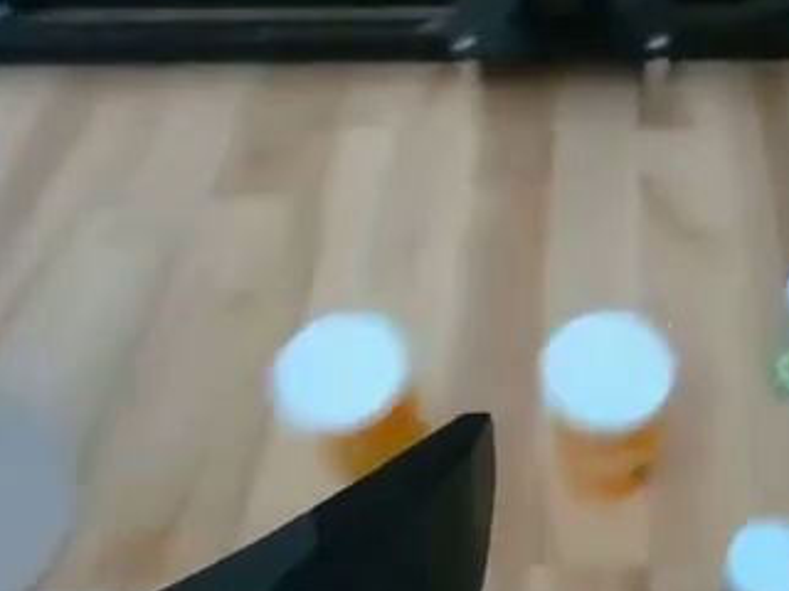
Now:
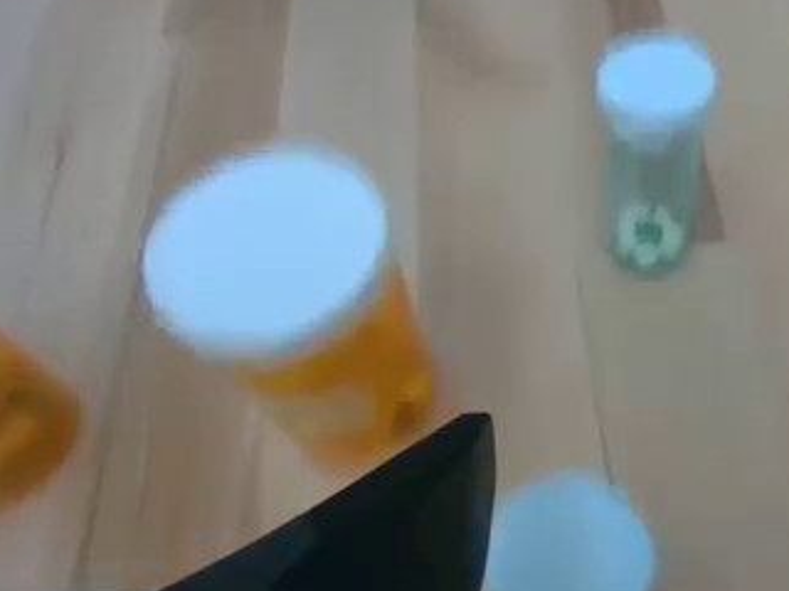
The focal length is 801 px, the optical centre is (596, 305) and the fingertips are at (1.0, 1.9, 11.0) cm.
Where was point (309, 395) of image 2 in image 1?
[608, 457]
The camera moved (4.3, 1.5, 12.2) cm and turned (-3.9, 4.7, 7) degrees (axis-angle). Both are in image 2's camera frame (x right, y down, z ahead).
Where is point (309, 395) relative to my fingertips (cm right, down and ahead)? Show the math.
Match in image 1: (608, 457)
Lens distortion: small
With the camera's turn undone = (608, 457) rotated by (3.9, -4.7, -7) degrees = (558, 403)
Shift in x = 558 - 309 = 249 px
Pixels from centre = 558 - 596 = -38 px
Depth = (focal length × move right - pixels from centre × move ahead) / shift = (801 × 4.3 - (-38) × 12.2) / 249 = (3444.3 - (-463.6)) / 249 = 3907.9 / 249 = 15.7 cm
Right of the camera = (x - centre x) × depth / focal length = (309 - 596) × 15.7 / 801 = -5.6 cm
Down from the camera = (y - centre y) × depth / focal length = (395 - 305) × 15.7 / 801 = 1.8 cm
From the fingertips = (right, down, depth) - fingertips = (-5.6, 1.8, 15.7) - (1.0, 1.9, 11.0) = (-6.6, -0.1, 4.7) cm
Between the fingers? no
